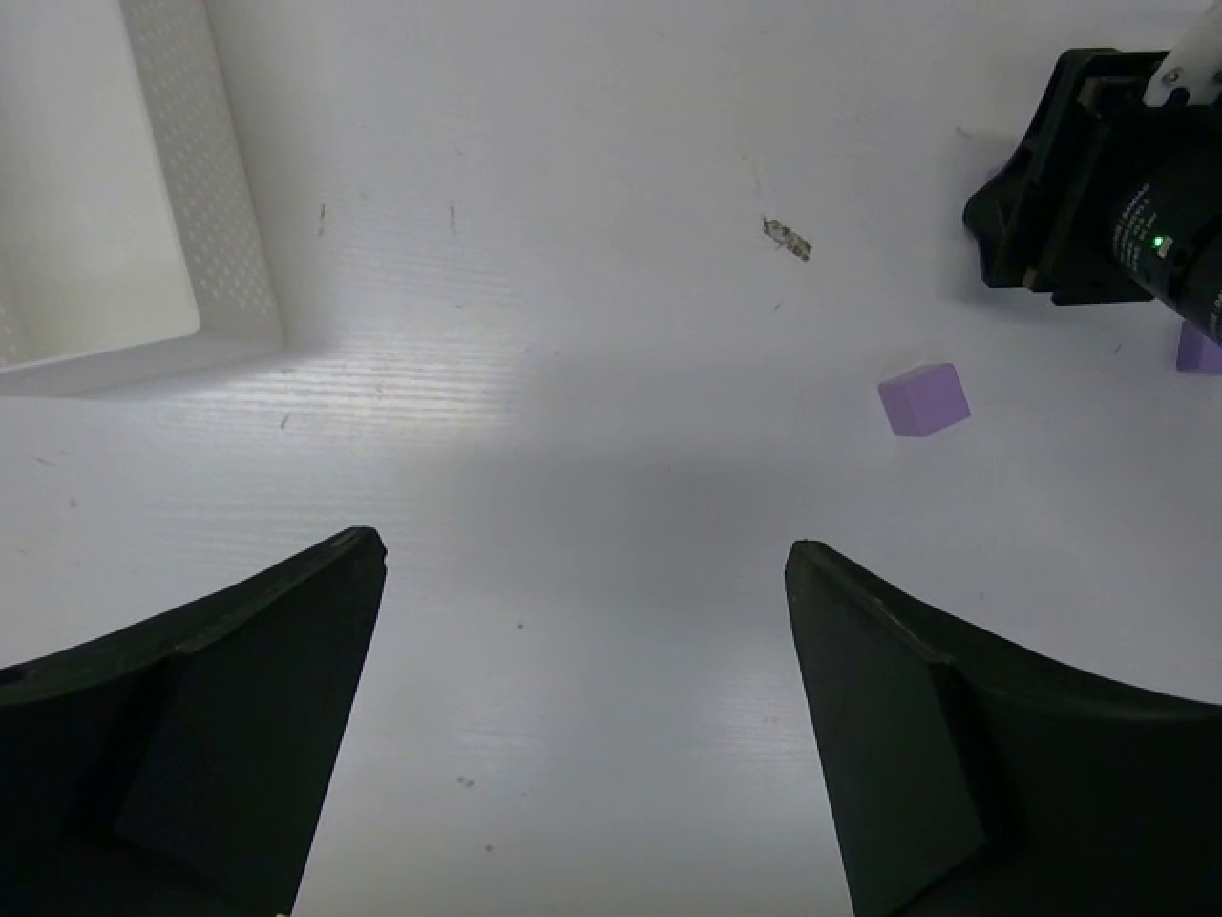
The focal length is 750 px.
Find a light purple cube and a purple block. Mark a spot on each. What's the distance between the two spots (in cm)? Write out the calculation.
Light purple cube: at (927, 402), depth ~ 38.2 cm
Purple block: at (1198, 354), depth ~ 42.0 cm
Difference in the image plane ~ 17.4 cm
Depth difference = 42.0 - 38.2 = 3.8 cm
Straight-line distance = sqrt(difference in the image plane**2 + depth difference**2) = sqrt(17.4**2 + 3.8**2) = 17.8 cm
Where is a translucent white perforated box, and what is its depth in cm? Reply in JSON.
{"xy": [134, 268], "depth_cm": 36.2}
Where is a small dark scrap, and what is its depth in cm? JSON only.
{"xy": [774, 228], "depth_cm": 39.7}
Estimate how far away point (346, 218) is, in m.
0.372
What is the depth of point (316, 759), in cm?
12.0
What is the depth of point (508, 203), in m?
0.380
